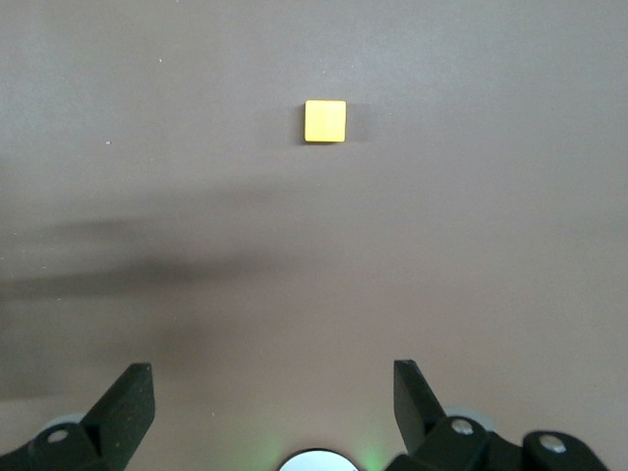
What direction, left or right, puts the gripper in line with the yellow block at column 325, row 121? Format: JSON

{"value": "right"}

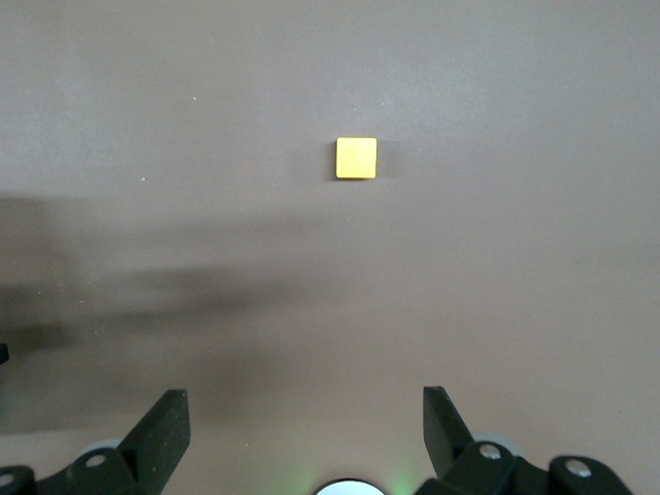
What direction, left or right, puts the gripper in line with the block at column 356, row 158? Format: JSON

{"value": "right"}

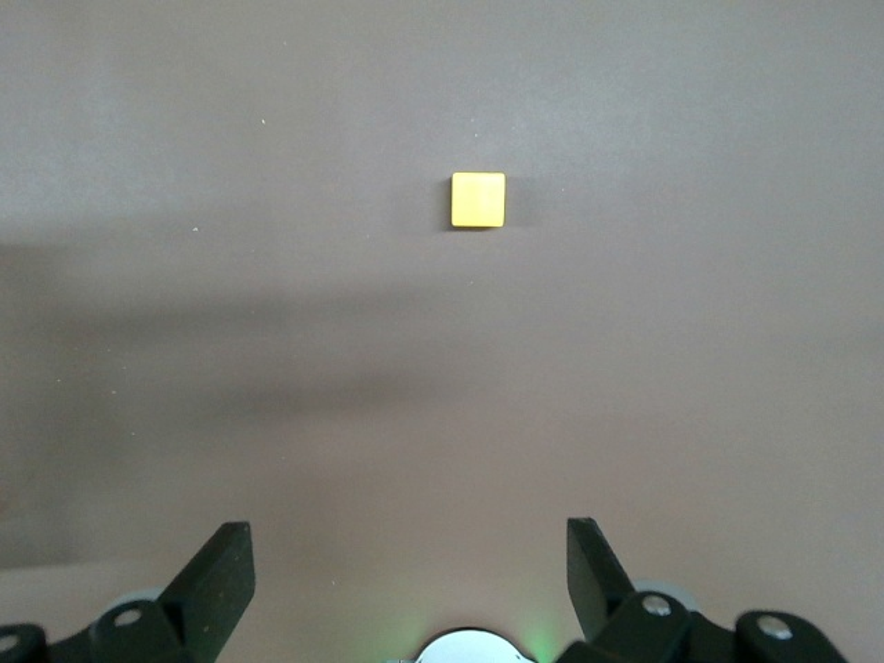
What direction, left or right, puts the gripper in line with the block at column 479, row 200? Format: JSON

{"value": "right"}

